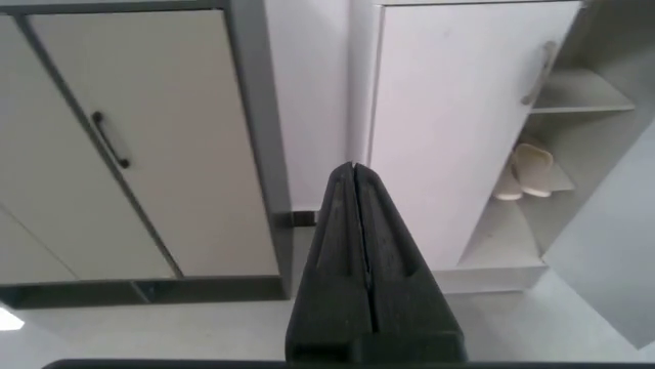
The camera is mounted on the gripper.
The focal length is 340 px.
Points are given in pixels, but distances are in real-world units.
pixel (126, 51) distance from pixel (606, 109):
78 cm.
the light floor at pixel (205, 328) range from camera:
90 cm.
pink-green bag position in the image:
No pink-green bag visible.
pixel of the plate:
Not in frame.
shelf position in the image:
(578, 97)
